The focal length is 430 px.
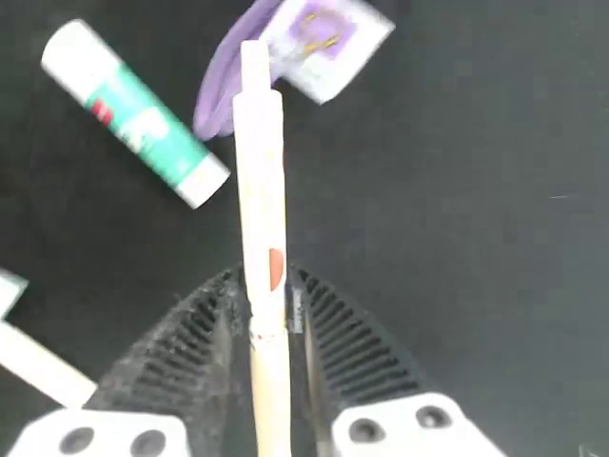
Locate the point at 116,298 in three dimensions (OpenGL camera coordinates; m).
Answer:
(-0.081, -0.034, -0.191)

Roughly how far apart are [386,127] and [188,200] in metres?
0.112

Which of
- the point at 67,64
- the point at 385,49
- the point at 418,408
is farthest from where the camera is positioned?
the point at 385,49

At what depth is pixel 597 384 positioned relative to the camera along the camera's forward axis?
29.1 cm

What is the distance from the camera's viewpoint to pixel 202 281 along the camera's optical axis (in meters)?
0.203

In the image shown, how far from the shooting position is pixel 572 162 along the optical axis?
0.916ft

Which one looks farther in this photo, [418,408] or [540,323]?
[540,323]

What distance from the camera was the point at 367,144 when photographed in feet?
0.755

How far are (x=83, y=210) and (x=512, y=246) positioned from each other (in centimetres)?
23.7

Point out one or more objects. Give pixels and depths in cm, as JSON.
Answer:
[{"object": "cream pen", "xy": [259, 171], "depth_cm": 11.0}]

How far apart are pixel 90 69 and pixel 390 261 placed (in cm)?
16.8

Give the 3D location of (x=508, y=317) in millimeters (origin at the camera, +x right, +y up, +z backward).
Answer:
(128, -58, -265)

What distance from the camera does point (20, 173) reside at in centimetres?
17.8

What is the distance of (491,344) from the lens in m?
0.261

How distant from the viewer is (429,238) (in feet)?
0.803

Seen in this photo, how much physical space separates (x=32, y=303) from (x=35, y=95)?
86 millimetres

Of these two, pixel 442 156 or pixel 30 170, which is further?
pixel 442 156

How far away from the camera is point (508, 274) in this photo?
264 millimetres
